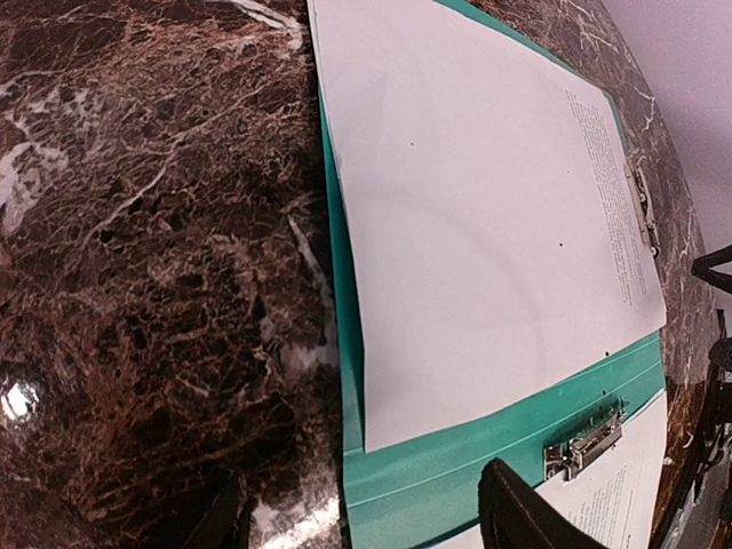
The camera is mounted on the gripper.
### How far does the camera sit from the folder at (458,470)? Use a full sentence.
The folder at (458,470) sits 142 mm from the camera.

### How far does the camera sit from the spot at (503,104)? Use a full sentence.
The spot at (503,104) sits 197 mm from the camera.

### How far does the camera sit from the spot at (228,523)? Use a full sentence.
The spot at (228,523) sits 75 mm from the camera.

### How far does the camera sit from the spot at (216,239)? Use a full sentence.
The spot at (216,239) sits 114 mm from the camera.

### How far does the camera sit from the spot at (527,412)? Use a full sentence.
The spot at (527,412) sits 166 mm from the camera.

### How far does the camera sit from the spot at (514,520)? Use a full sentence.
The spot at (514,520) sits 67 mm from the camera.

